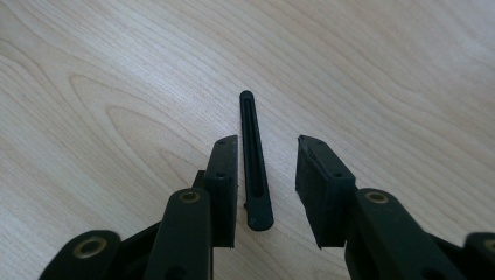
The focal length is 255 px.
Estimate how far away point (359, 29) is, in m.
0.17
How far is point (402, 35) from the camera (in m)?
0.17
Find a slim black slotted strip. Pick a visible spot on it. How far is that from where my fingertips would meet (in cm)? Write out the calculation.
Where the fingertips would meet: pixel (267, 154), depth ≈ 11.2 cm
Slim black slotted strip: pixel (254, 162), depth ≈ 13.9 cm
Forward = object depth − fingertip depth = 13.9 − 11.2 = 2.7 cm
Right of the fingertips ≈ -0.4 cm
Down from the fingertips ≈ 0.6 cm
Distance = √(forward² + right² + down²) = √(2.7² + (-0.4)² + 0.6²) = 2.8 cm
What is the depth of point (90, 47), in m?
0.15
